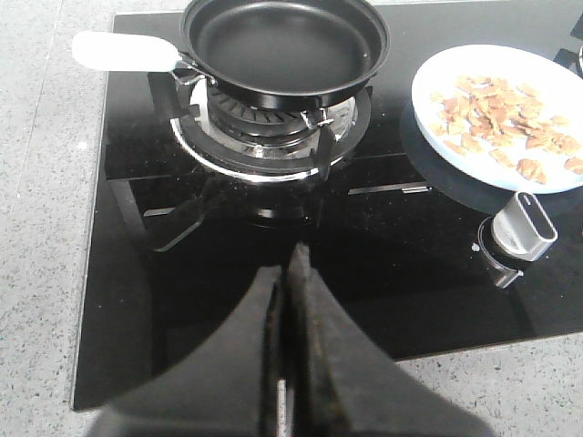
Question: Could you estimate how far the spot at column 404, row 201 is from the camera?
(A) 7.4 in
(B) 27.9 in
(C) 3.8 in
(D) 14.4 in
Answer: D

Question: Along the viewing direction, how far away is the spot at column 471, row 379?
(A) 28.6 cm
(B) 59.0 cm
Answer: A

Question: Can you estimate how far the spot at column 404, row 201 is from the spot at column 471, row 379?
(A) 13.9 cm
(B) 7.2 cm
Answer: A

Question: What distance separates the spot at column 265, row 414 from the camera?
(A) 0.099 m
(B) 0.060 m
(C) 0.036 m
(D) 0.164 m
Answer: B

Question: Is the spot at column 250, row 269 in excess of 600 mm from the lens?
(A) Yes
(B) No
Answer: B

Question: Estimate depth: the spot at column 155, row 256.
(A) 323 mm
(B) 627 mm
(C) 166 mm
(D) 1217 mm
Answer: A

